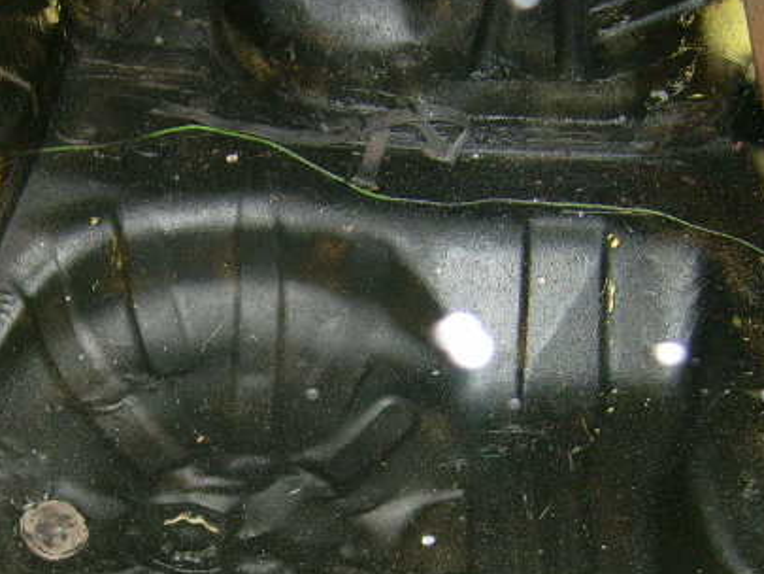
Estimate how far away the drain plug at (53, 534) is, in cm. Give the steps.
Endpoints: (18, 530), (89, 530)
True span ≈ 5.8 cm
Span in the image = 89 - 18 = 71 px
Focal length ≈ 1220 px
Depth = focal length × true span / span in the image = 1220 × 5.8 / 71 = 99.7 cm
